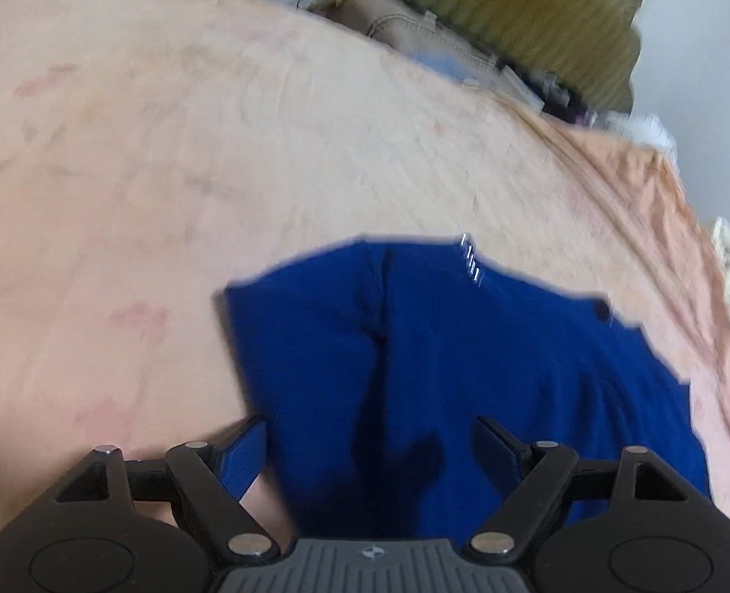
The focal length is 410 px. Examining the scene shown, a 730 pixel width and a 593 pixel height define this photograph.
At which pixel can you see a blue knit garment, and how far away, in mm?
[476, 376], 196 mm

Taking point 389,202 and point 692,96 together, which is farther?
point 692,96

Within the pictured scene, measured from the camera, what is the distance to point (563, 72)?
148.3cm

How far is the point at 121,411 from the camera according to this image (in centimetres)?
12.3

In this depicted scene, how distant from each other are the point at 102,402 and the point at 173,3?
41.1 cm

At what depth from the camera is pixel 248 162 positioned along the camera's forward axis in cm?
22.7

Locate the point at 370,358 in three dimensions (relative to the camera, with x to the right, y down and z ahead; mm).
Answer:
(2, 26, 174)

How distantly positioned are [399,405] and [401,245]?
0.353ft

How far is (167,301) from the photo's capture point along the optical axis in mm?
156

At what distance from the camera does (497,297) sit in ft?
0.842

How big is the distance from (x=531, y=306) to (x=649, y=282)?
15.44 inches

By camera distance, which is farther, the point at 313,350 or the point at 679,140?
the point at 679,140

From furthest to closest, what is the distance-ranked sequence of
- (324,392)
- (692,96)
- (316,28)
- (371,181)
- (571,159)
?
1. (692,96)
2. (571,159)
3. (316,28)
4. (371,181)
5. (324,392)

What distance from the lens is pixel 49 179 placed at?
15.2 cm

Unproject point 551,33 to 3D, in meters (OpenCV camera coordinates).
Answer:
(0.728, -1.063, 1.285)

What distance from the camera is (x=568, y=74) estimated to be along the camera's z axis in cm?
149.7

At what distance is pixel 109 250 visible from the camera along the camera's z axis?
0.153 meters

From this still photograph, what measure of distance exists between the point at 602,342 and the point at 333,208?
25.2cm

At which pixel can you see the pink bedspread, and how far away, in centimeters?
(156,177), 18.6 centimeters
